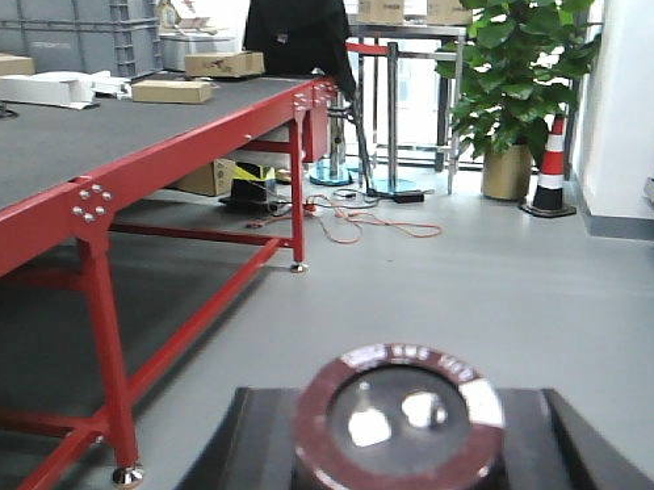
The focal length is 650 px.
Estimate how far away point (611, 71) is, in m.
3.078
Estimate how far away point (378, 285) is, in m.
2.699
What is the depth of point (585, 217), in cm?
345.1
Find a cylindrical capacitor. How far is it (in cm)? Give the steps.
Pixel: (399, 423)
Endpoints: (297, 469), (497, 469)
Size in the image = 497 − 297 = 200 px
Actual size ≈ 2.6 cm
Distance from the camera = focal length × actual size ÷ size in the image = 650 × 2.6 ÷ 200 = 8.4 cm
